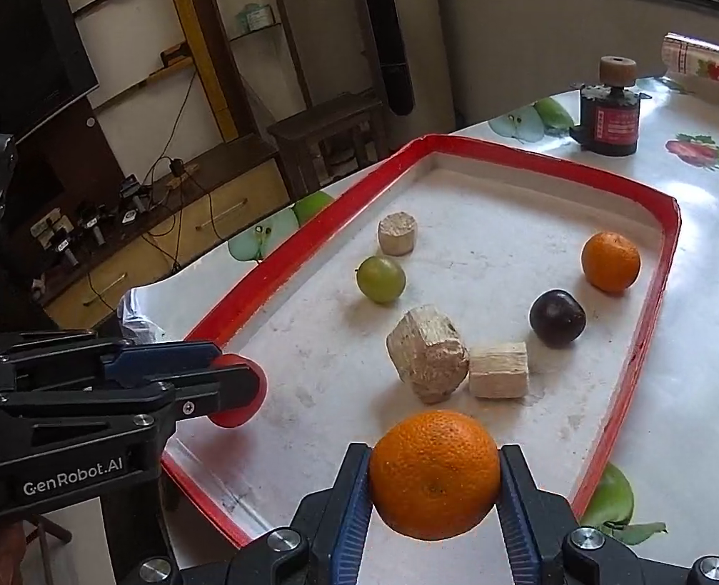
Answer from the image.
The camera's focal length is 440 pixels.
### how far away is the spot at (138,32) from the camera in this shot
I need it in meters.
1.50 meters

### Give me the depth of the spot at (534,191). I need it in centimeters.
30 centimeters

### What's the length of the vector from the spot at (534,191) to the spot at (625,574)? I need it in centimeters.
29 centimeters

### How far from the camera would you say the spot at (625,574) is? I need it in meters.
0.05 meters

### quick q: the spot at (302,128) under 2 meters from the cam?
yes

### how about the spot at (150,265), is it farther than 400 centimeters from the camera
no

